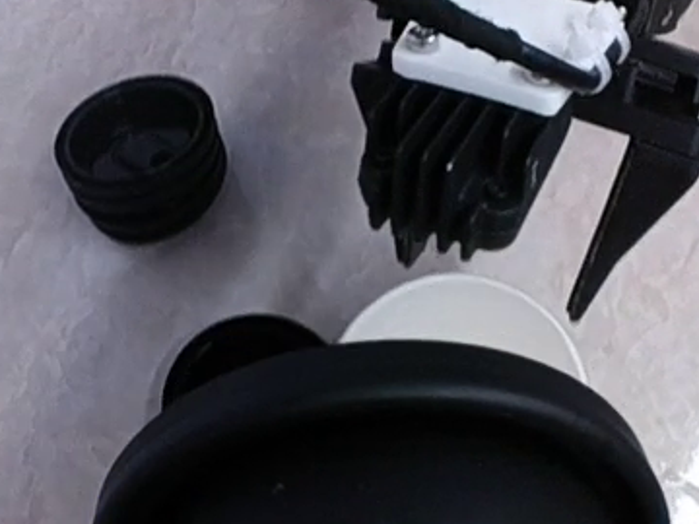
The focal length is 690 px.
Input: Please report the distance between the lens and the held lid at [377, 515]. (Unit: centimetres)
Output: The depth is 6.6 centimetres.
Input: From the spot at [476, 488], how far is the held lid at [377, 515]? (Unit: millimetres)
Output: They're about 11 millimetres apart.
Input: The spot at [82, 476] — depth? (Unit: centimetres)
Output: Approximately 32.9 centimetres.
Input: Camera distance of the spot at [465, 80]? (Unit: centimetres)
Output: It's roughly 14.0 centimetres from the lens.
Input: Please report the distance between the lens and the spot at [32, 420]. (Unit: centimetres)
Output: Close to 34.5 centimetres.
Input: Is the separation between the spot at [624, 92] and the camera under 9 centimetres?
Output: No
